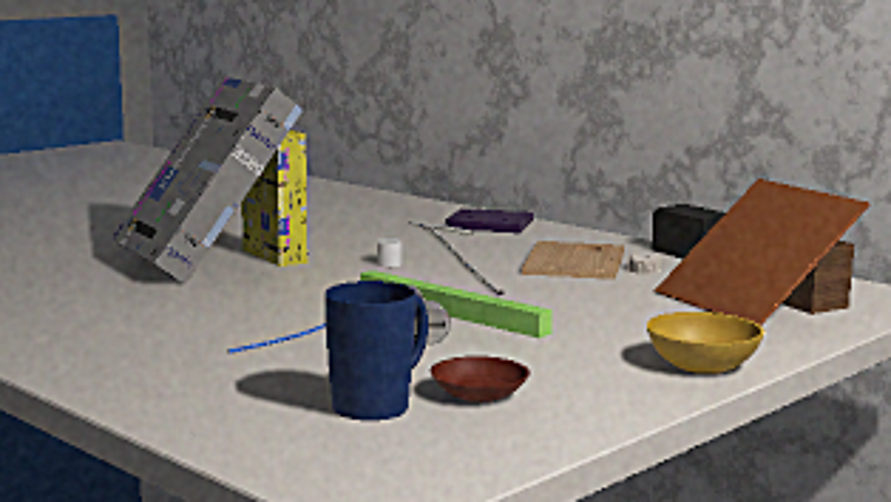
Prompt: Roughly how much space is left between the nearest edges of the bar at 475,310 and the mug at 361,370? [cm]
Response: 17.5

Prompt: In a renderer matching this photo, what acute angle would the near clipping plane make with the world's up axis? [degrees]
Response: 13

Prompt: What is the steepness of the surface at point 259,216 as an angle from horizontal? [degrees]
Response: 90

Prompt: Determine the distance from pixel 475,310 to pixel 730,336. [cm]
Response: 24.4

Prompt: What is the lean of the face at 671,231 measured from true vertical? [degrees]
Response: 1

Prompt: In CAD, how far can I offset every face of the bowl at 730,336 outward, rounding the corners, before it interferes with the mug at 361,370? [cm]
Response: 19.8

